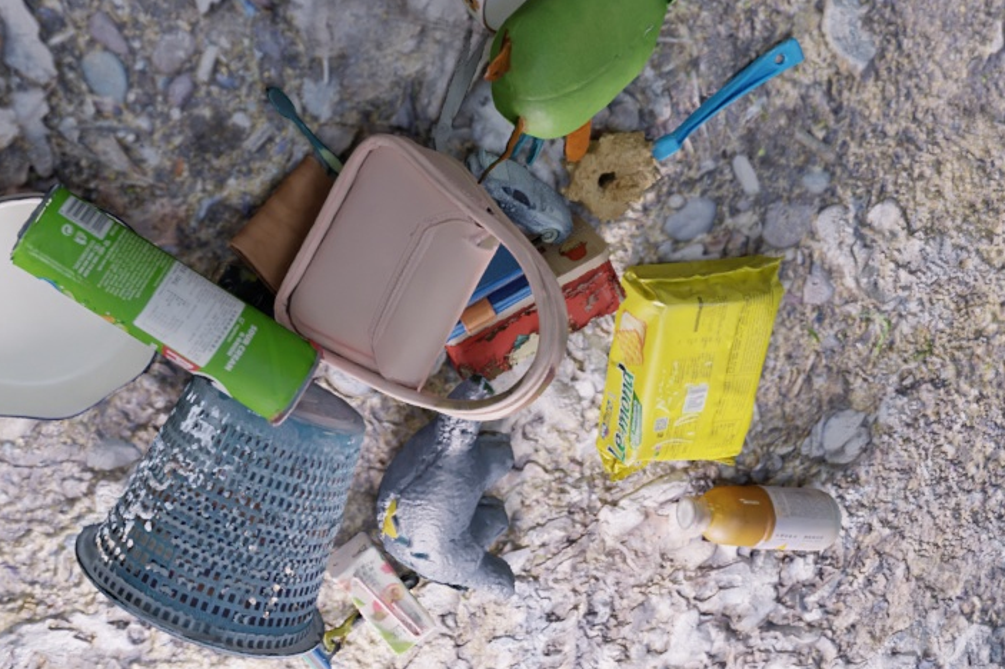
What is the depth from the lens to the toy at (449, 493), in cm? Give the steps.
Edge pixels: (447, 415), (447, 585)
Physical span across the view ≈ 16.1 cm
Span in pixels = 585 - 415 = 170 px
Focal length ≈ 1310 px
Depth = focal length · physical span / span in pixels = 1310 · 16.1 / 170 = 124.1 cm
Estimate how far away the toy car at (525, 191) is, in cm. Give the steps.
Edge pixels: (475, 150), (567, 237)
Physical span across the view ≈ 11.0 cm
Span in pixels = √((567 - 475)² + (237 - 150)²) = 127 px
Depth = focal length · physical span / span in pixels = 1310 · 11.0 / 127 = 113.5 cm
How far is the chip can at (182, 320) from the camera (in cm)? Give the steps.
Edge pixels: (28, 219), (304, 389)
Physical span across the view ≈ 24.3 cm
Span in pixels = √((304 - 28)² + (389 - 219)²) = 324 px
Depth = focal length · physical span / span in pixels = 1310 · 24.3 / 324 = 98.2 cm
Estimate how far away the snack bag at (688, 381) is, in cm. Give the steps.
Edge pixels: (776, 257), (613, 479)
Physical span across the view ≈ 27.1 cm
Span in pixels = √((776 - 613)² + (479 - 257)²) = 275 px
Depth = focal length · physical span / span in pixels = 1310 · 27.1 / 275 = 129.1 cm
